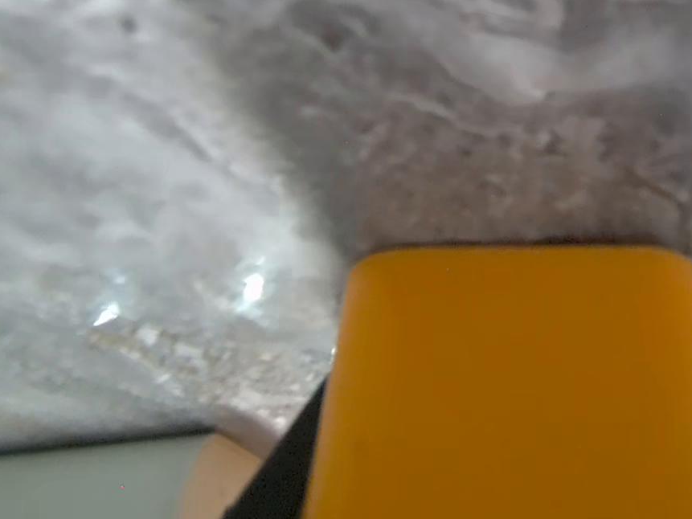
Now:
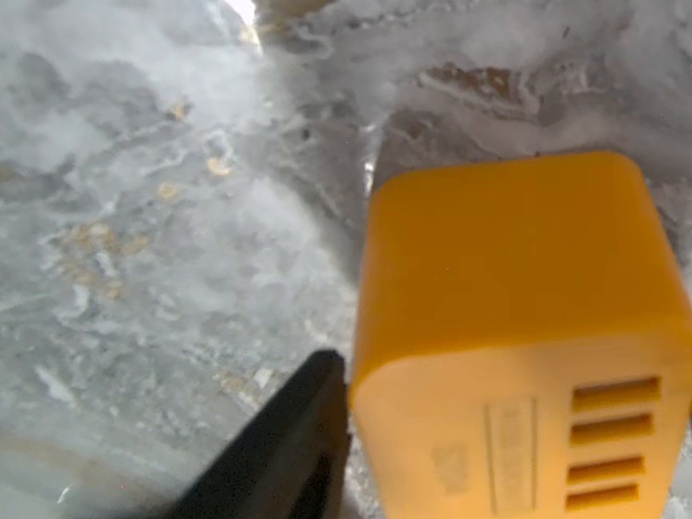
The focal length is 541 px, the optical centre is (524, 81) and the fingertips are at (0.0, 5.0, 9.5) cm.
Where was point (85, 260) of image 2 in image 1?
out of view
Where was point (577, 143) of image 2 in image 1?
[620, 84]
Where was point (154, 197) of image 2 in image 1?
out of view
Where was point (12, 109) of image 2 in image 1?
out of view
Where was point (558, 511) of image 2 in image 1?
out of view
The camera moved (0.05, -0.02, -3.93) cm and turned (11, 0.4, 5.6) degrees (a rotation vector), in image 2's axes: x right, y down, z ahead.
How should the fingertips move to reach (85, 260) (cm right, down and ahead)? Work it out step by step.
Same point in image 1: out of view, so can't triangulate
Depth ≈ 9.1 cm
Right of the camera = (x - centre x) × depth / focal length = (85 - 524) × 9.1 / 541 = -7.4 cm
Down from the camera = (y - centre y) × depth / focal length = (260 - 81) × 9.1 / 541 = 3.0 cm
From the fingertips = (right, down, depth) - fingertips = (-7.4, 3.0, 9.1) - (0.0, 5.0, 9.5) = (-7.4, -2.0, -0.4) cm
Between the fingers? no
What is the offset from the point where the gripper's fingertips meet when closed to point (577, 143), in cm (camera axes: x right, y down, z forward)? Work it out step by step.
Same point in image 1: (620, 84)
Lens distortion: small
With the camera's turn undone = (620, 84) rotated by (-11, -0.4, -5.6) degrees = (623, 180)
Disparity in x = 623 - 577 = 46 px
Pixels from centre = 623 - 524 = 99 px
Depth = (focal length × move right - pixels from centre × move ahead) / disparity = (541 × 0.05 - 99 × (-3.93)) / 46 = (27.05 - (-389.07)) / 46 = 416.12 / 46 = 9.0 cm
Right of the camera = (x - centre x) × depth / focal length = (577 - 524) × 9.0 / 541 = 0.9 cm
Down from the camera = (y - centre y) × depth / focal length = (143 - 81) × 9.0 / 541 = 1.0 cm
From the fingertips = (right, down, depth) - fingertips = (0.9, 1.0, 9.0) - (0.0, 5.0, 9.5) = (0.9, -4.0, -0.5) cm
Between the fingers? no
